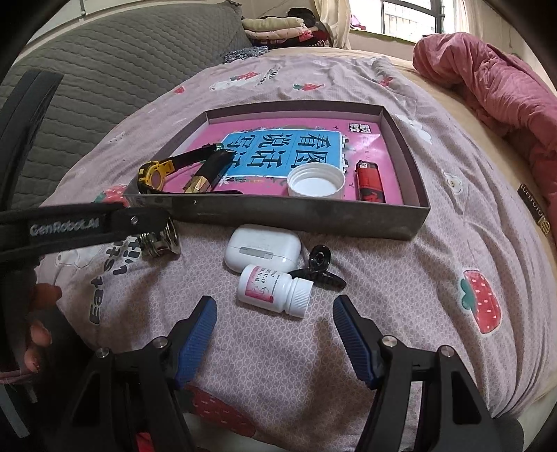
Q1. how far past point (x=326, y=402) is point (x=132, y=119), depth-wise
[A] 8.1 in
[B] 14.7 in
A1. [B] 14.7 in

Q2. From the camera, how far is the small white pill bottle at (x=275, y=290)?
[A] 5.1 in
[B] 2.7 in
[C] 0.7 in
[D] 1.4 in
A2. [A] 5.1 in

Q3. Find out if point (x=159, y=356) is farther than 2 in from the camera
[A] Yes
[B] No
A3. [A] Yes

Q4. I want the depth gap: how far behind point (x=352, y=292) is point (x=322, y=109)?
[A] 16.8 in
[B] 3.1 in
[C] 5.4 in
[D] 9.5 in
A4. [C] 5.4 in

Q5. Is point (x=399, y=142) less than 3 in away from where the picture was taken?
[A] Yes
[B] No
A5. [B] No

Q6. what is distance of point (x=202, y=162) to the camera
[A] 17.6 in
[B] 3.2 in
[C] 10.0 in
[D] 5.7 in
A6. [C] 10.0 in

